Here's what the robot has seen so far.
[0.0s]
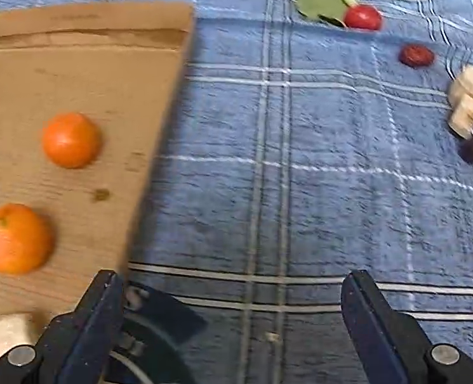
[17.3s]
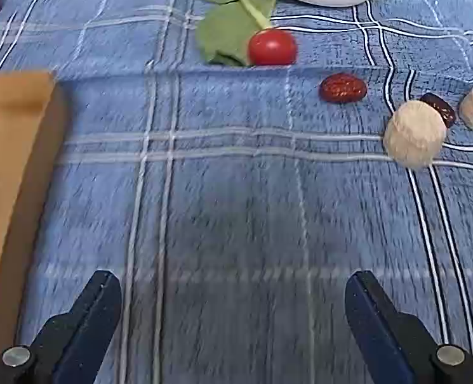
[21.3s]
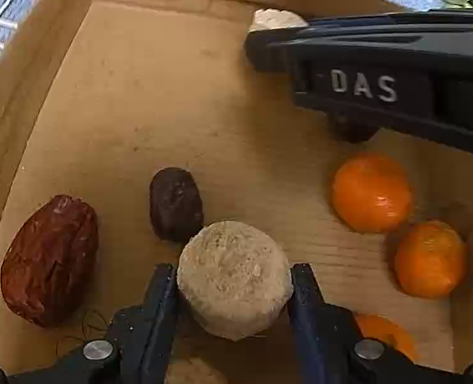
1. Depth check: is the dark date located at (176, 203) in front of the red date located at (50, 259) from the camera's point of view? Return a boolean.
false
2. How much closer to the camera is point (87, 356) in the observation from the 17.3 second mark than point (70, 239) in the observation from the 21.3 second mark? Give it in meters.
0.027m
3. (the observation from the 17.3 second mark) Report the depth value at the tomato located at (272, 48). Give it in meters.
0.238m
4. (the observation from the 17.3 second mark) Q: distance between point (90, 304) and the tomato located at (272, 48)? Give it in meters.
0.198m
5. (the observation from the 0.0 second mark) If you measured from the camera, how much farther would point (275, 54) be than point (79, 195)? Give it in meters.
0.074m
